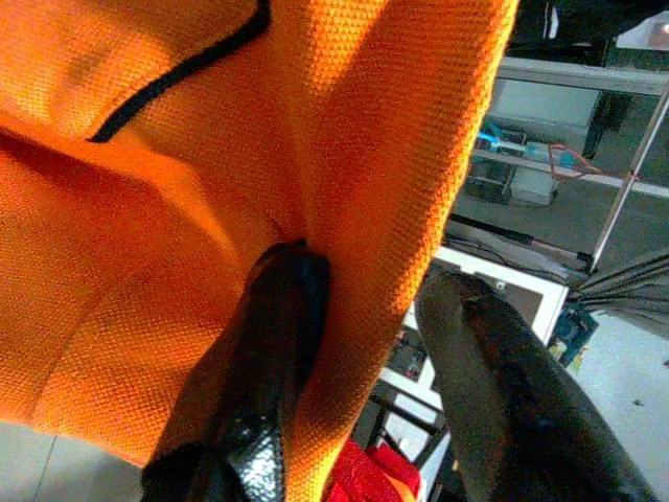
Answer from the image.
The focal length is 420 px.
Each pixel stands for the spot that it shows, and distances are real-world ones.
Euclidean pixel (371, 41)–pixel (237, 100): 4.2 cm
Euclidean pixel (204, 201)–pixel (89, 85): 4.1 cm
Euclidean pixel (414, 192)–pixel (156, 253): 7.3 cm
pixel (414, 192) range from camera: 7.3 cm
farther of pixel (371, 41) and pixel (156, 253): pixel (156, 253)
